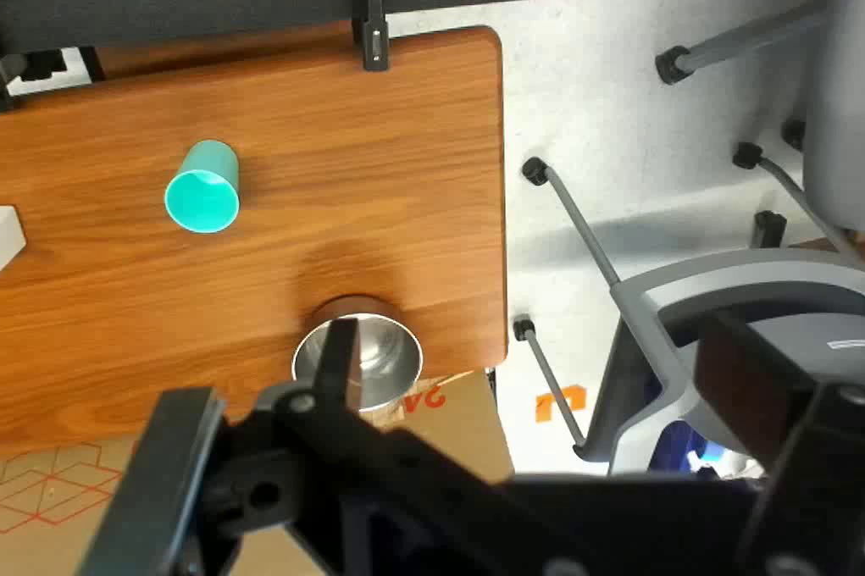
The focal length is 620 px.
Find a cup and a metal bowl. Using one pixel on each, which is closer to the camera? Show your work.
Cup: at (206, 188), depth ≈ 42.1 cm
Metal bowl: at (390, 359), depth ≈ 60.6 cm
Depths: 42.1 < 60.6
Answer: cup
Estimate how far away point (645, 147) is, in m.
1.296
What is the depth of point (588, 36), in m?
1.153
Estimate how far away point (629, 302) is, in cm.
95.3
